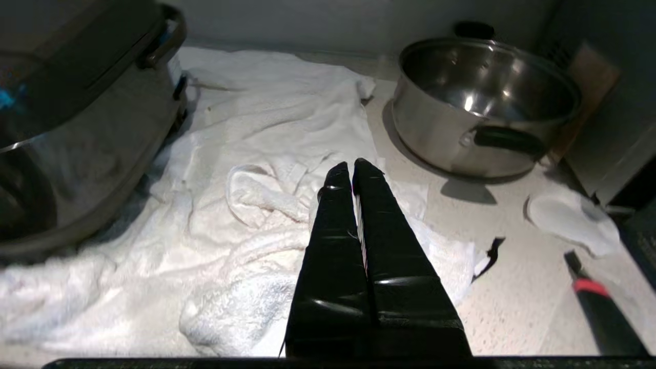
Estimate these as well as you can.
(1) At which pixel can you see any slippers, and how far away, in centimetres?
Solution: not in the image
(2) At which pixel can you see a cooker, and how far away, in centimetres?
Solution: (76, 128), 27.4 cm
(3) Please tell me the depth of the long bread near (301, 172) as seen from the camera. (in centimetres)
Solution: no long bread visible
